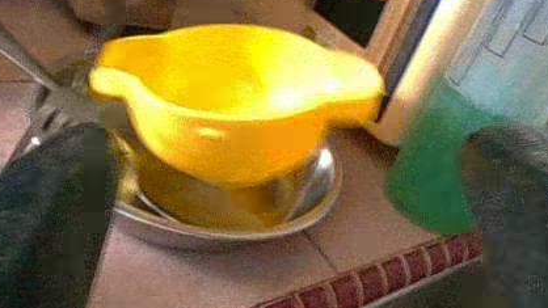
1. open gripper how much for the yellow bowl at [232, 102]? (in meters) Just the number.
0.115
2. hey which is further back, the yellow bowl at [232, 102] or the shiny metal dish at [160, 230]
yellow bowl
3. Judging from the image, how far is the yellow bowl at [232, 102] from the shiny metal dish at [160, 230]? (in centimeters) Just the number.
9.0
